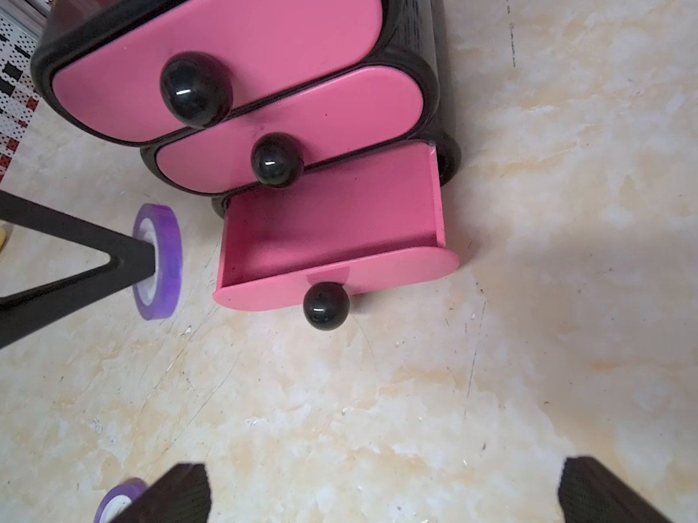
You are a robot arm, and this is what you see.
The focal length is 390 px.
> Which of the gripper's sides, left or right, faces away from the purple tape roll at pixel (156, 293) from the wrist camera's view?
right
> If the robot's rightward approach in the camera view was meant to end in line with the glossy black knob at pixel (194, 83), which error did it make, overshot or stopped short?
overshot
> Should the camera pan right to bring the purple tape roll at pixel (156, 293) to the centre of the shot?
no
